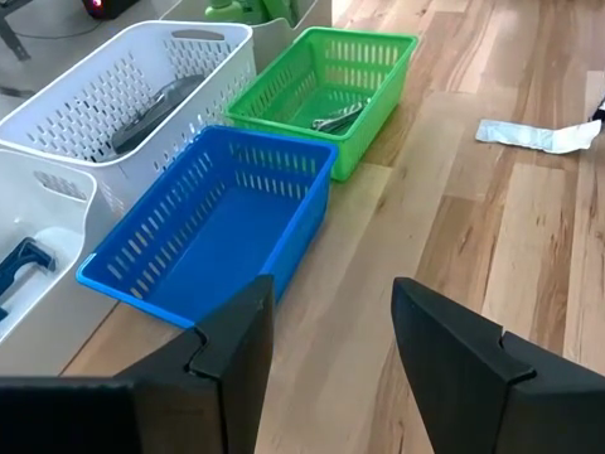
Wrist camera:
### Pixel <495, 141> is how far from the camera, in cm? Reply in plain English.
Relative to the camera, pixel <495, 141> sits at a depth of 33.9 cm.

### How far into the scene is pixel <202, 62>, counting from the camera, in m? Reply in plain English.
Relative to the camera, pixel <202, 62> sits at a depth of 0.404 m.

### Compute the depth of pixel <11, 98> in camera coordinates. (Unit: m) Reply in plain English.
Pixel <11, 98> appears at a camera distance of 2.539 m.

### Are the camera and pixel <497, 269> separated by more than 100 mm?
Yes.

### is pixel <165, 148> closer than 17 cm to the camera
No.

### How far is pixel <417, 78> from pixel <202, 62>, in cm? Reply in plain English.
The vector from pixel <417, 78> to pixel <202, 62> has a length of 21.8 cm.

